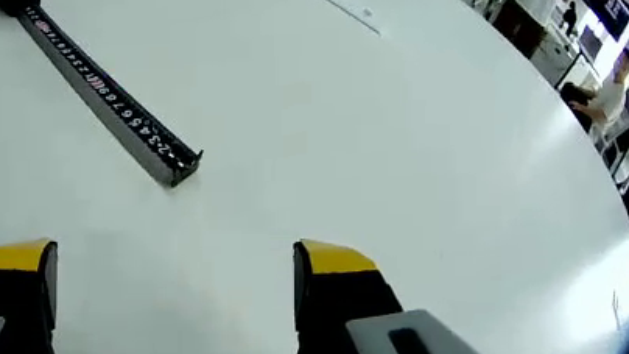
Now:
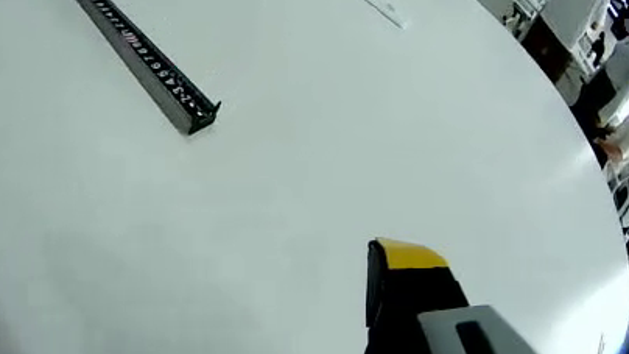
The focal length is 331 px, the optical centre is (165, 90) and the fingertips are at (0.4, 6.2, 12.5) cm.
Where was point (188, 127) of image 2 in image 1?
[170, 180]
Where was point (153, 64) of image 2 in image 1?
[123, 112]
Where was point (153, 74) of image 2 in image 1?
[124, 123]
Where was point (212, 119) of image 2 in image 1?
[194, 168]
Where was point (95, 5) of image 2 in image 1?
[56, 46]
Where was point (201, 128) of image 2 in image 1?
[184, 179]
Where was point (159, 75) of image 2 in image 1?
[132, 124]
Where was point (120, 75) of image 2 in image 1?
[89, 125]
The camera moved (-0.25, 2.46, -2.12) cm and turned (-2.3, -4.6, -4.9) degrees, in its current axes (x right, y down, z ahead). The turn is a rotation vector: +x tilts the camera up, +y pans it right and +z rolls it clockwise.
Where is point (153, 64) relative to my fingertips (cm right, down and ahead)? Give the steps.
In image 1: (123, 112)
Lens distortion: small
Corrected for the turn = (123, 112) rotated by (2.3, 4.6, 4.9) degrees = (149, 96)
Shift in y = 96 - 64 = 32 px
Pixels from centre = 96 - 90 = 6 px
Depth = (focal length · move down - pixels from centre · move ahead) / shift = (331 · 2.46 - 6 · (-2.12)) / 32 = (814.26 - (-12.72)) / 32 = 826.98 / 32 = 25.8 cm
Right of the camera = (x - centre x) · depth / focal length = (153 - 165) · 25.8 / 331 = -0.9 cm
Down from the camera = (y - centre y) · depth / focal length = (64 - 90) · 25.8 / 331 = -2.0 cm
Offset = (right, down, depth) - fingertips = (-0.9, -2.0, 25.8) - (0.4, 6.2, 12.5) = (-1.3, -8.2, 13.3) cm
Would the fingertips close on that exact spot? no
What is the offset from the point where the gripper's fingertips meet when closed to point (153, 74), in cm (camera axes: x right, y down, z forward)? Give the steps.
In image 1: (124, 123)
Lens distortion: small
Corrected for the turn = (124, 123) rotated by (2.3, 4.6, 4.9) degrees = (149, 107)
Shift in y = 107 - 74 = 33 px
Pixels from centre = 107 - 90 = 17 px
Depth = (focal length · move down - pixels from centre · move ahead) / shift = (331 · 2.46 - 17 · (-2.12)) / 33 = (814.26 - (-36.04)) / 33 = 850.3 / 33 = 25.8 cm
Right of the camera = (x - centre x) · depth / focal length = (153 - 165) · 25.8 / 331 = -0.9 cm
Down from the camera = (y - centre y) · depth / focal length = (74 - 90) · 25.8 / 331 = -1.2 cm
Offset = (right, down, depth) - fingertips = (-0.9, -1.2, 25.8) - (0.4, 6.2, 12.5) = (-1.3, -7.4, 13.3) cm
Would the fingertips close on that exact spot? no
